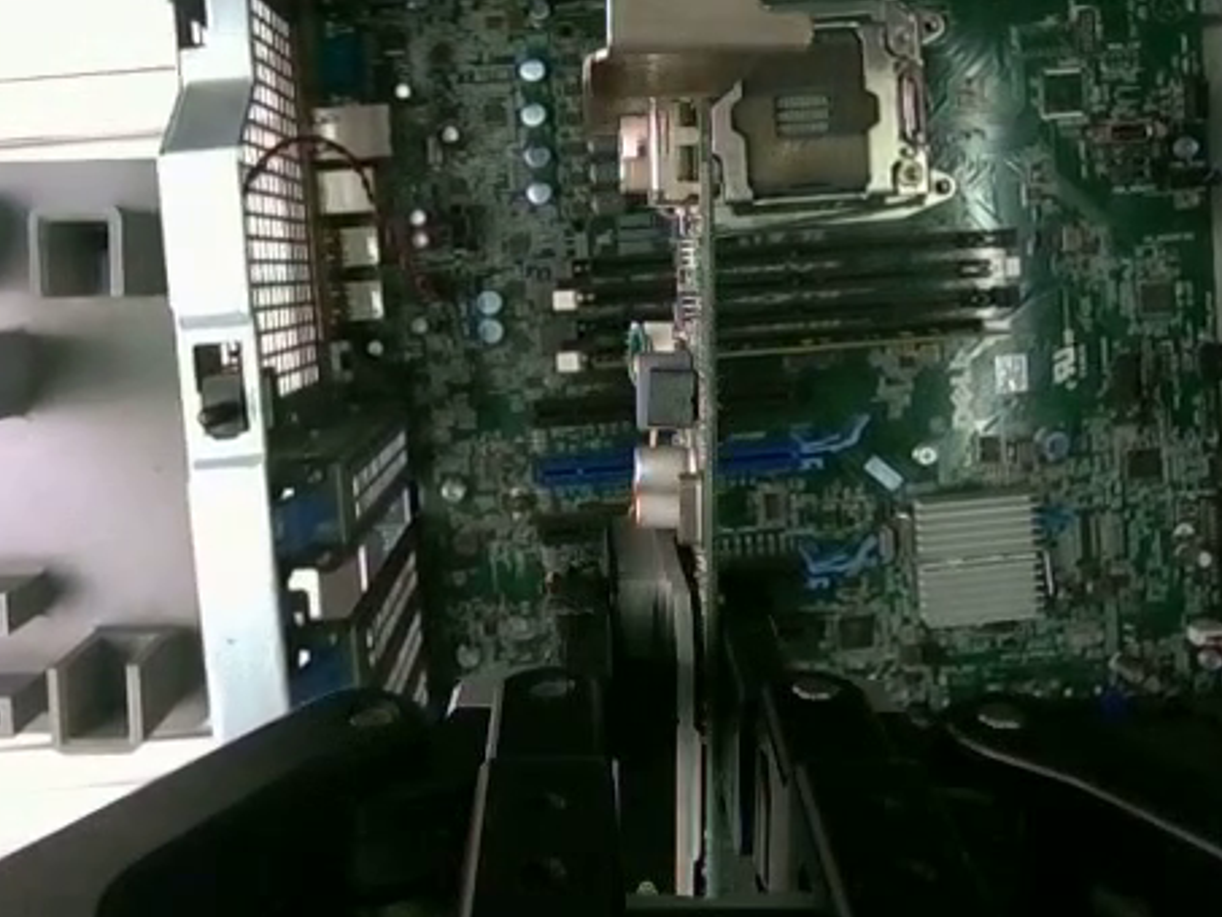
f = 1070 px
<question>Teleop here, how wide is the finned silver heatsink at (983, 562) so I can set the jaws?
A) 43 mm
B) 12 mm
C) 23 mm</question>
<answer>A) 43 mm</answer>
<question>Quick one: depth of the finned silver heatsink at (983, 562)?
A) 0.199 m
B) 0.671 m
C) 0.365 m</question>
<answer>C) 0.365 m</answer>
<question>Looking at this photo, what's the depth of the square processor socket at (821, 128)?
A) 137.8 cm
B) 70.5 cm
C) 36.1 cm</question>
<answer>C) 36.1 cm</answer>
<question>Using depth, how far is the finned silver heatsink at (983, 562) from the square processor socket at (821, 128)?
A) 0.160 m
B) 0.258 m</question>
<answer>A) 0.160 m</answer>
